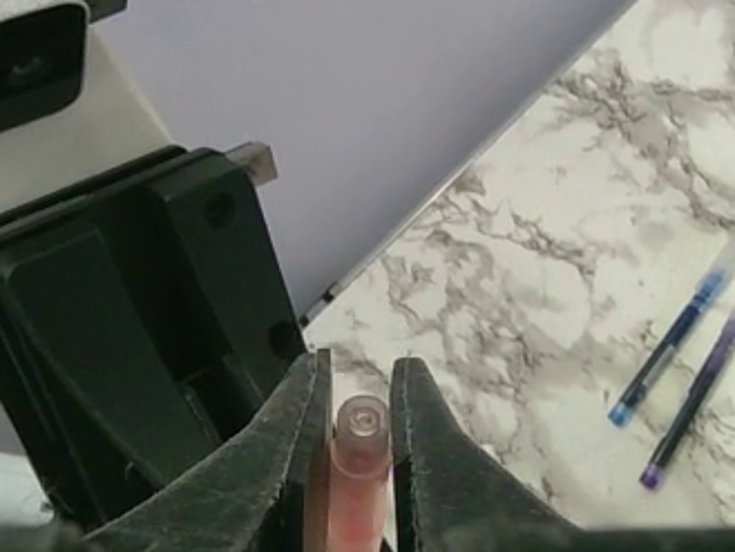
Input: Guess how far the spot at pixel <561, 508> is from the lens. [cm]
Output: 50.9
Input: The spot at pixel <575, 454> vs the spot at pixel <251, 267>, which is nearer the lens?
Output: spot at pixel <251, 267>
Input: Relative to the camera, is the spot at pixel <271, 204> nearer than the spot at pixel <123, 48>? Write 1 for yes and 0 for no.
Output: 0
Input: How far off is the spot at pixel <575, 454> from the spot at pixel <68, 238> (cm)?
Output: 41.1
